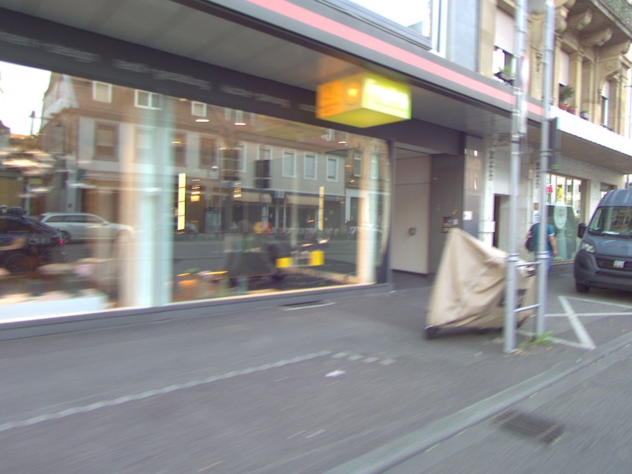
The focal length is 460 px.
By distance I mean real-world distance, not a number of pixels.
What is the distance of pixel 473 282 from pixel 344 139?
16.7 ft

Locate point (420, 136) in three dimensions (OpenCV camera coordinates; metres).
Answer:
(2.21, -2.03, 9.57)

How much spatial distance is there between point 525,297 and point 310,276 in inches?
202

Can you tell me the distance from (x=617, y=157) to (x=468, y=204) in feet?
25.2

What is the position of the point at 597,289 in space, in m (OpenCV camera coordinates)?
(6.60, 1.19, 10.74)

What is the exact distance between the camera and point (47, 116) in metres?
8.12

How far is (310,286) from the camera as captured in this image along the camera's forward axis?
8928 mm

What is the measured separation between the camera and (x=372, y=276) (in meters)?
9.19

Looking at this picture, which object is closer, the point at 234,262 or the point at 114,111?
the point at 114,111

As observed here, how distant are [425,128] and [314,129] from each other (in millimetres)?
2581

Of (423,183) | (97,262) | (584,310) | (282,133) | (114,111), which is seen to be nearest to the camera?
(97,262)

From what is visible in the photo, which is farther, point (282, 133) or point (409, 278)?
point (409, 278)

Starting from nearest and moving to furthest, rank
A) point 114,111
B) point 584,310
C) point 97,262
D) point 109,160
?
point 109,160 < point 97,262 < point 114,111 < point 584,310

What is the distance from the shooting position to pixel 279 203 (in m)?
16.8

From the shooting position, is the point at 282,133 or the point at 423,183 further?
the point at 423,183

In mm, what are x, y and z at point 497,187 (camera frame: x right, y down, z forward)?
(4929, -1297, 12377)

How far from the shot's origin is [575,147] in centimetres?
1339

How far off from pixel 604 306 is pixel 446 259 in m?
4.66

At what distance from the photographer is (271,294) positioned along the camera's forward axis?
726 cm

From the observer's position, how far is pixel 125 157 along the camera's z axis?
21.0 feet

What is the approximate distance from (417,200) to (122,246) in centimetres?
790

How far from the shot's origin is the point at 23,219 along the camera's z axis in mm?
24449

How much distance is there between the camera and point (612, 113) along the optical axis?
18.1 metres
